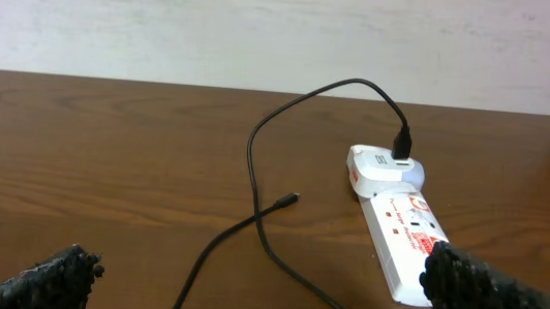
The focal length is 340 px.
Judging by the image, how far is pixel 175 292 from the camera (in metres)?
0.27

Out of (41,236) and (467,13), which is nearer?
(41,236)

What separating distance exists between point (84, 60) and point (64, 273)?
604 mm

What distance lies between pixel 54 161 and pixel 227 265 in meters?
0.26

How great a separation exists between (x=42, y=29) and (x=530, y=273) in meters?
0.75

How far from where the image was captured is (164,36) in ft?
1.82

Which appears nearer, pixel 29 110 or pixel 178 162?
pixel 178 162

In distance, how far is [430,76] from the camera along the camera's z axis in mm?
611

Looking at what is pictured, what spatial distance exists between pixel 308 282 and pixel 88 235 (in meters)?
0.21

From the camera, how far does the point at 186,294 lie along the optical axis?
270mm

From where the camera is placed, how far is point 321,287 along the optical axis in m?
0.29

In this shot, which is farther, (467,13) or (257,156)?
(467,13)

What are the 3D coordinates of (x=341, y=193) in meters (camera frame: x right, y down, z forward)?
(0.078, 0.046, 0.403)

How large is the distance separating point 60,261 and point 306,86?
56.3cm

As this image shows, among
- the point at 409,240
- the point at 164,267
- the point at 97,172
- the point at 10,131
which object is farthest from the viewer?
the point at 10,131

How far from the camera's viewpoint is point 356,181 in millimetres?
378

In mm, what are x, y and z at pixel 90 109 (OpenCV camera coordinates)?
(-293, -72, 511)

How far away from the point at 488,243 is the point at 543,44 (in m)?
0.42

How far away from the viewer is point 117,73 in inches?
23.18

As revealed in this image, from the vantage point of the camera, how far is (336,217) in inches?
14.50

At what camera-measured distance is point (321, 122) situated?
54.3 cm

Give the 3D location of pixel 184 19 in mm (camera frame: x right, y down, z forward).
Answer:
(-149, -223, 541)

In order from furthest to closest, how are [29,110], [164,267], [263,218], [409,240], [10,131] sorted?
[29,110] → [10,131] → [263,218] → [409,240] → [164,267]
